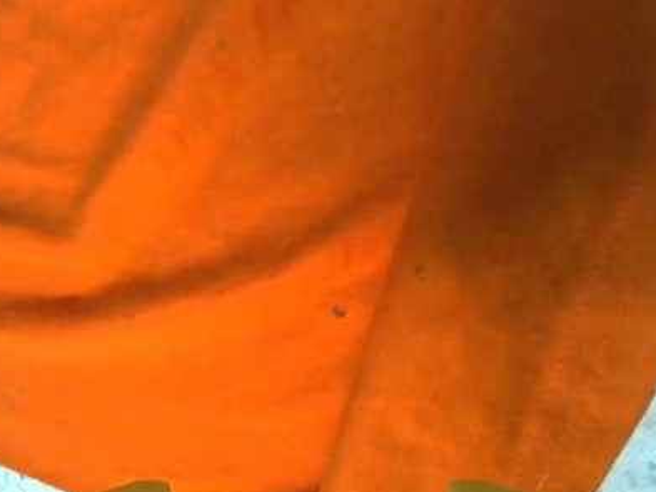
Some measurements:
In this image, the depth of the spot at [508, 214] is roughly 0.129 meters.
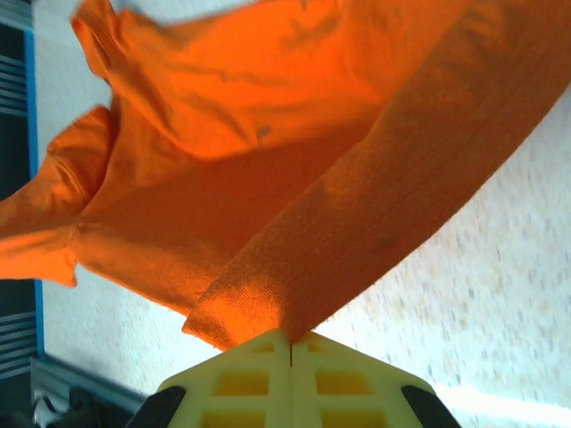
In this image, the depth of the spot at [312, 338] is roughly 0.083 meters.
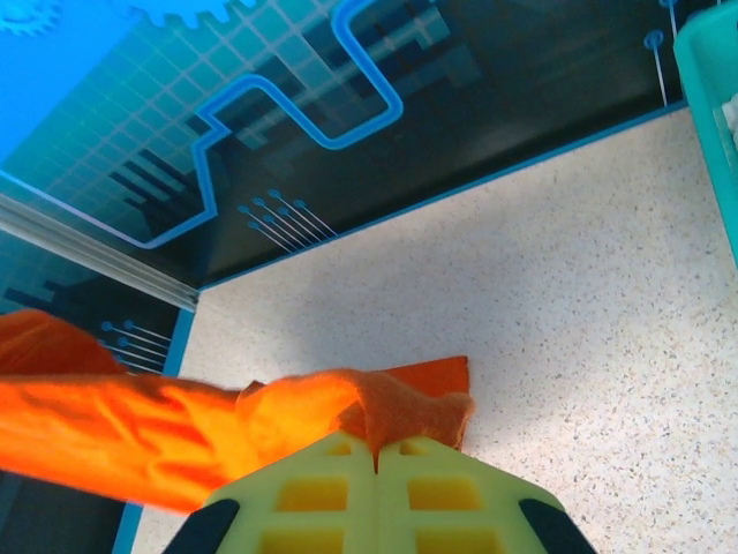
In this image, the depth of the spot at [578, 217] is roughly 0.519 meters.
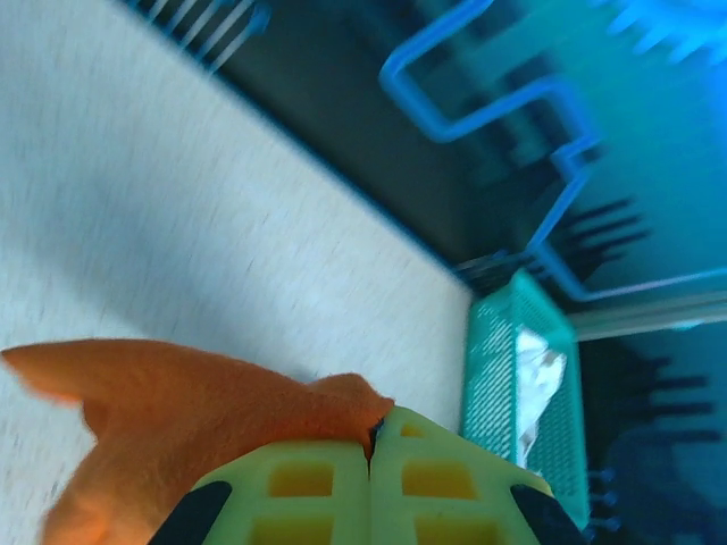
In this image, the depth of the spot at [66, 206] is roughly 0.344 meters.
